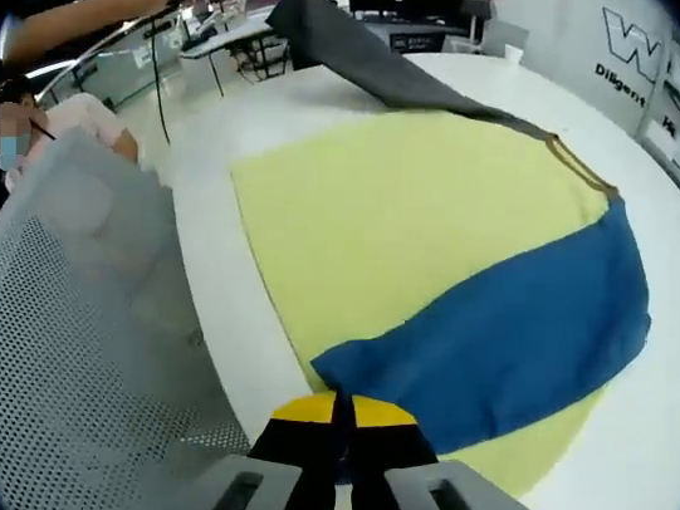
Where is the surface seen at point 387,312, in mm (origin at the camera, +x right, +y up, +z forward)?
(29, -35, 158)

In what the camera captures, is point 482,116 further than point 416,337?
Yes

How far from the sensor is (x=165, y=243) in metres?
0.205

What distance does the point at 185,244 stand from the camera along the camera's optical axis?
0.210 metres

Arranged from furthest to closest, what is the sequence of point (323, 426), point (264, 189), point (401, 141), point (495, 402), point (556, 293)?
1. point (401, 141)
2. point (264, 189)
3. point (556, 293)
4. point (495, 402)
5. point (323, 426)

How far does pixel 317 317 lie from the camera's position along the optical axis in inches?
6.29

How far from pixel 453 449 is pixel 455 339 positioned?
0.202ft

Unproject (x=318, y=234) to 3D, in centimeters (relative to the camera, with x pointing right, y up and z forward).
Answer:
(-1.6, 1.5, 19.8)

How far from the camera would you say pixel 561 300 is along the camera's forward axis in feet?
0.466

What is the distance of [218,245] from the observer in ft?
0.666

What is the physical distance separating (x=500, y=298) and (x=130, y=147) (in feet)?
3.112

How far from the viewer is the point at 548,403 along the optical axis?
10.7 cm

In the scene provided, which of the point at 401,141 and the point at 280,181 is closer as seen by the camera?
the point at 280,181

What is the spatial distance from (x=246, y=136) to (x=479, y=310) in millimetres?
327

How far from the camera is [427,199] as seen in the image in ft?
0.698

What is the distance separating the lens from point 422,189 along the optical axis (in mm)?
220

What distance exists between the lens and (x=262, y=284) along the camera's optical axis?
0.177 m

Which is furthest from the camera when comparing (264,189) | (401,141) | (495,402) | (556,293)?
(401,141)

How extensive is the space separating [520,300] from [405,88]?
0.298m

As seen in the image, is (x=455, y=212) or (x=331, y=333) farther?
(x=455, y=212)

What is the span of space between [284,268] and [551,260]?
0.667 ft

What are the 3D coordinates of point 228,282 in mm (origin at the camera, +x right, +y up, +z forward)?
(-81, -19, 181)

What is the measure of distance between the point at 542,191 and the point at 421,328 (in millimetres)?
215
